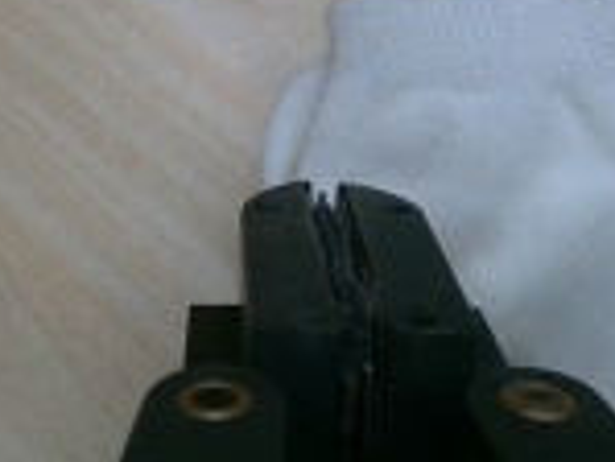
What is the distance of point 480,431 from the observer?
6.7cm

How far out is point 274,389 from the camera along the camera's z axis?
0.070 m

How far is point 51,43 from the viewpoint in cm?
13.3

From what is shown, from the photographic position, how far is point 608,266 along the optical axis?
0.351 feet

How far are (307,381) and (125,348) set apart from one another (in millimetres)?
50

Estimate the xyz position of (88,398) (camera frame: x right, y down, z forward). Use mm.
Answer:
(-29, 22, 117)

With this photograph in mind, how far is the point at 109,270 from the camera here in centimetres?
12.3

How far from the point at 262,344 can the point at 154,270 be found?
0.052 metres

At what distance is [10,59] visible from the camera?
0.431 feet

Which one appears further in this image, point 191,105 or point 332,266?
point 191,105

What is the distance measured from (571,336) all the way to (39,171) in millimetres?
75

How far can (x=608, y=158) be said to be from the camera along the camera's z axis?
11.5cm

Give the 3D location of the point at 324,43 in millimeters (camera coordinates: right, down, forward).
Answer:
(2, -29, 138)

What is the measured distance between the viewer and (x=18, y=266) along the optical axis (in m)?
0.122

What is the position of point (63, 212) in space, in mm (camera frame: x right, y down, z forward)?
(-35, -3, 125)

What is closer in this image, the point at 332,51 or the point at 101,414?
the point at 101,414

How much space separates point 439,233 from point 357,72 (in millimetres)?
33

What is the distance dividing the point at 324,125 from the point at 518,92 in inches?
1.03

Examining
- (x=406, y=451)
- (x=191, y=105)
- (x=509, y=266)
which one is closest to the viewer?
(x=406, y=451)

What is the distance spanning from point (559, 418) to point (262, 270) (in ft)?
0.094

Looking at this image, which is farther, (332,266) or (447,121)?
(447,121)

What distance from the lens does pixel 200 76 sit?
0.440ft

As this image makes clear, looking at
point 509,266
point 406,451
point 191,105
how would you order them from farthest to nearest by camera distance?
point 191,105 → point 509,266 → point 406,451
